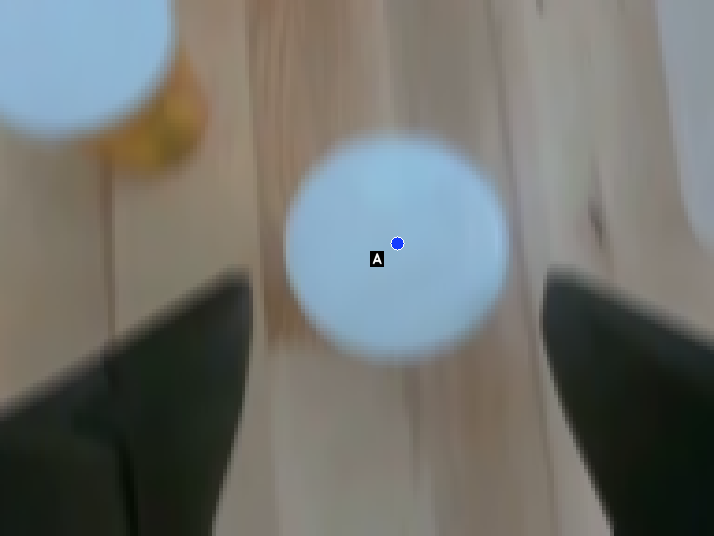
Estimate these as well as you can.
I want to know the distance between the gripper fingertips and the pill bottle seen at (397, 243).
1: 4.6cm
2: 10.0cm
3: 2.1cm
3
